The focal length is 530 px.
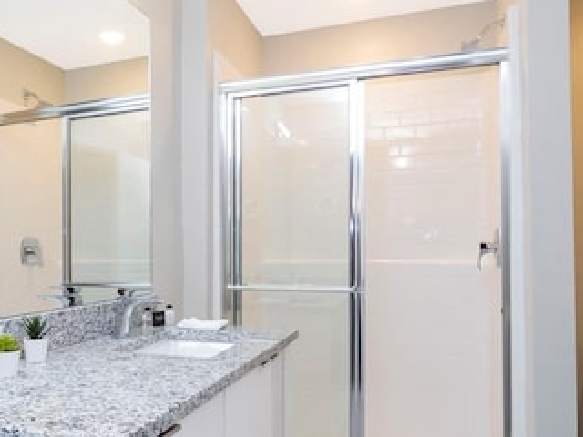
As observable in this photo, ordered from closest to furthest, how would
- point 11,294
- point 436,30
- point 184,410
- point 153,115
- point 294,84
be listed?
point 184,410 < point 11,294 < point 153,115 < point 294,84 < point 436,30

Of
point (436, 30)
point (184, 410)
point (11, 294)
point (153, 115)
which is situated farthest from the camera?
point (436, 30)

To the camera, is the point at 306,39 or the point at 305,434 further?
the point at 306,39

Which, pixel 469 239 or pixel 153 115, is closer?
pixel 153 115

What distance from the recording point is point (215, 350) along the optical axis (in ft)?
5.73

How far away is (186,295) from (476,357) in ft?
5.58

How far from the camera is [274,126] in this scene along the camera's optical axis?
2768mm

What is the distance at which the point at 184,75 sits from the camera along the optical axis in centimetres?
239

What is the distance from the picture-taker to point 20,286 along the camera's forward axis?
1.43 meters

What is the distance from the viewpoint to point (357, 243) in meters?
2.46

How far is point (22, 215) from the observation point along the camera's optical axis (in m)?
1.47

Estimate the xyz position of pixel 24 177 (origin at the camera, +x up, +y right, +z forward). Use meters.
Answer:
(0.13, -0.82, 1.50)

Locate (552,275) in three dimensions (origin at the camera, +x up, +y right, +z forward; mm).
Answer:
(-210, 877, 2043)

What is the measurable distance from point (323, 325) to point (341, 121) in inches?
38.3

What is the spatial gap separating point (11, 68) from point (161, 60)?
840 mm

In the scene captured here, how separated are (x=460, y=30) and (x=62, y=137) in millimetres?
2310

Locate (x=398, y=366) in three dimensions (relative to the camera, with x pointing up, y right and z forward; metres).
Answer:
(-0.86, 0.58, 3.17)

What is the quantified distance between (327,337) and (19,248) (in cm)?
159

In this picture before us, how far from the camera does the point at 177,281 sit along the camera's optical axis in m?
2.33

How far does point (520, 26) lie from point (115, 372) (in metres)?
1.92

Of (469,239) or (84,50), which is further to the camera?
(469,239)

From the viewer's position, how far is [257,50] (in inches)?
128

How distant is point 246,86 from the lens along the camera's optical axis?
99.5 inches
